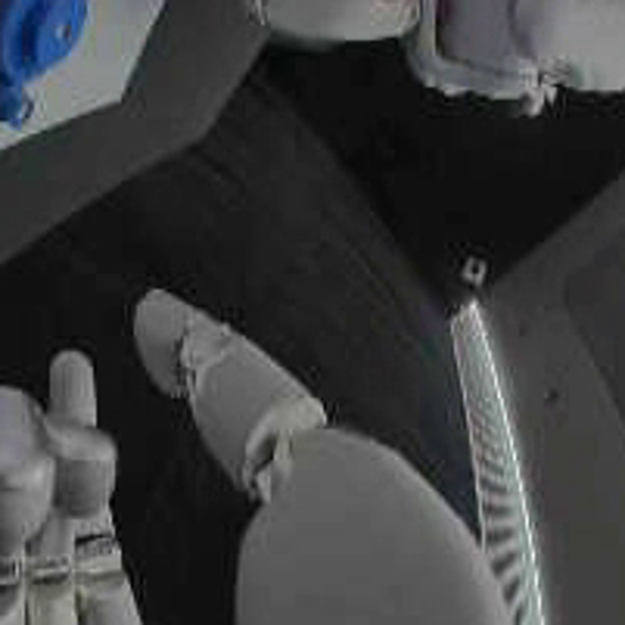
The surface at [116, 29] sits 24.9 centimeters from the camera.
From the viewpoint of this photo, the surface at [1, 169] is 21.8 centimeters away.
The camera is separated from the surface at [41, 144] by 25.2 centimeters.
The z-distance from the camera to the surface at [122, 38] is 26.6 centimeters.
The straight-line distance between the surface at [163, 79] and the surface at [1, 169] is 21.7 centimeters.
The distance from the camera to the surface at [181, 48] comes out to 38.8 centimeters.
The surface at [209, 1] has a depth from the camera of 37.0 centimeters.
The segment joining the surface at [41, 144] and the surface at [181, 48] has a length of 18.8 centimeters.
